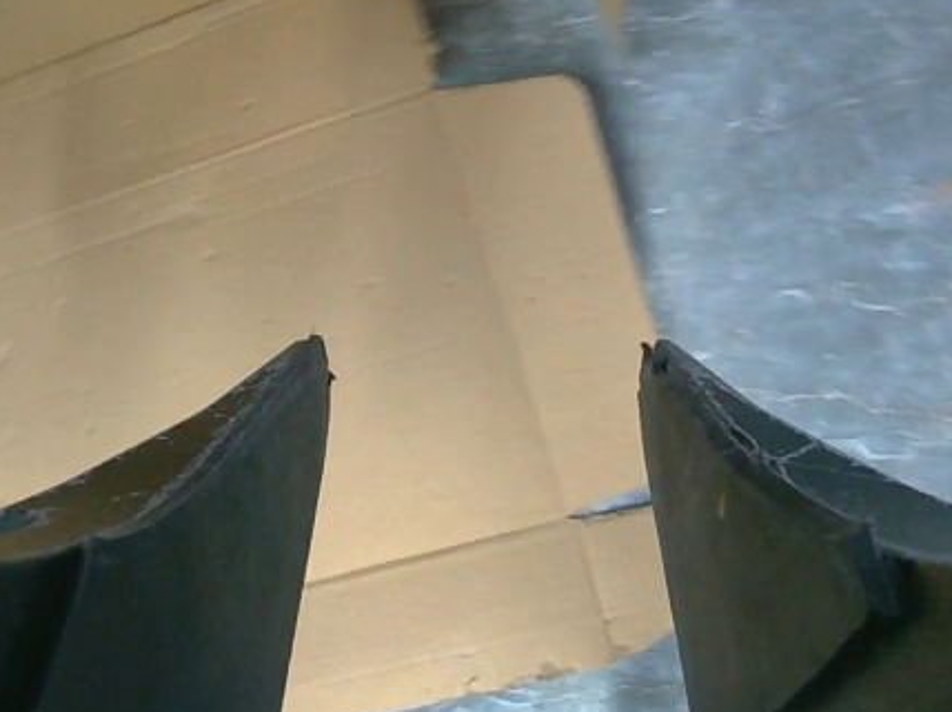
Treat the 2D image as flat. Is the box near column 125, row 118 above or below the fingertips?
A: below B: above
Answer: B
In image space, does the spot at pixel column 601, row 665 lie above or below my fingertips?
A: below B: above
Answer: A
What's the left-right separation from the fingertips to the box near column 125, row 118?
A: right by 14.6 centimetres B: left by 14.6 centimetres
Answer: B
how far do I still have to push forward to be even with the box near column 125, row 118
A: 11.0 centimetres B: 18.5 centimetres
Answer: B
